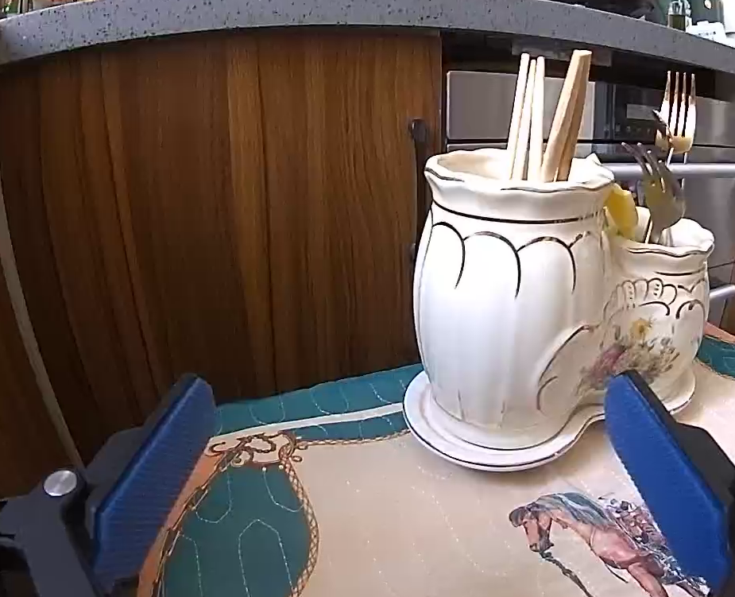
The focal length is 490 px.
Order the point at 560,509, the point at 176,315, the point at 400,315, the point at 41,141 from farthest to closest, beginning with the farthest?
the point at 400,315, the point at 176,315, the point at 41,141, the point at 560,509

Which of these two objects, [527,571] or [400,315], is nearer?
[527,571]

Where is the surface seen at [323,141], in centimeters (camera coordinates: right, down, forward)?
(-4.3, -14.9, 45.0)

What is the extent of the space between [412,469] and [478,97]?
388 millimetres

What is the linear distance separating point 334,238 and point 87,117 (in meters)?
0.28

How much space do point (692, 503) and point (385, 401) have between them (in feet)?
0.78

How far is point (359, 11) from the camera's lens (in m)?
0.38

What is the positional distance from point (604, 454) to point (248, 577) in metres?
0.19

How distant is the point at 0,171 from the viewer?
14.67 inches

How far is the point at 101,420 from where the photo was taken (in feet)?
1.64

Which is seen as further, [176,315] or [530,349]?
[176,315]

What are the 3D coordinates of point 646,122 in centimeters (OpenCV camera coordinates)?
(36.7, -22.5, 53.9)

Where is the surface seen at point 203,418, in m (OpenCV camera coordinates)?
(-0.037, 0.028, 0.105)

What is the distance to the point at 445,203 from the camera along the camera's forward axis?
0.20 meters

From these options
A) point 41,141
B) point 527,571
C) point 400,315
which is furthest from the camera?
point 400,315

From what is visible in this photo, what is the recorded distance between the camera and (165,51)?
37.6 centimetres

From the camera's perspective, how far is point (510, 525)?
0.668 feet

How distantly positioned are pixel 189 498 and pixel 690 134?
36.5 cm

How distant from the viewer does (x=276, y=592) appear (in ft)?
0.57

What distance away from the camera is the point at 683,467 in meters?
0.07

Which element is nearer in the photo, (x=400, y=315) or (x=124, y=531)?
(x=124, y=531)

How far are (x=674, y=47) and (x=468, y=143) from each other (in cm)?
32.4

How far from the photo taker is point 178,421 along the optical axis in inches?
3.71
